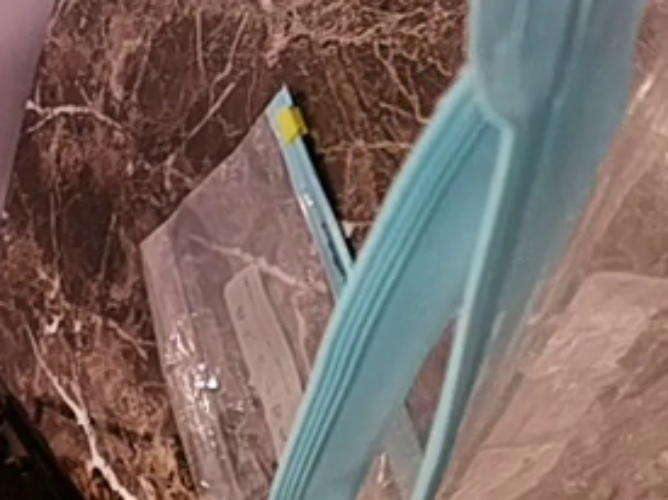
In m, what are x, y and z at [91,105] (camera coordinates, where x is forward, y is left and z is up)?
(0.497, 0.152, 0.085)

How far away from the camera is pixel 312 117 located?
0.34m

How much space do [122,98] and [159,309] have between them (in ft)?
0.44

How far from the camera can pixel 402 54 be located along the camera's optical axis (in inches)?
11.94

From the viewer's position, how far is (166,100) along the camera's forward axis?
0.43m

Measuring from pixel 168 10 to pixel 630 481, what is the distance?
344mm

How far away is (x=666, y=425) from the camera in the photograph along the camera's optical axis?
0.20 m

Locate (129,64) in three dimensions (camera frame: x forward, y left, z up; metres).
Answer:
(0.464, 0.119, 0.104)

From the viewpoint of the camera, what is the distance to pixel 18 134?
62.8cm

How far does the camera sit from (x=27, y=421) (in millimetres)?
538

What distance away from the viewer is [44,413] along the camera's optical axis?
0.52 meters

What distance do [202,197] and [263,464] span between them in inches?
5.01

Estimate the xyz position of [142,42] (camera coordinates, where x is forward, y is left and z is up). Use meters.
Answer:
(0.456, 0.111, 0.115)

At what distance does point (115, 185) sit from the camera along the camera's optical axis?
46.2 centimetres

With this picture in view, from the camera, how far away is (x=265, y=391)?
0.35m
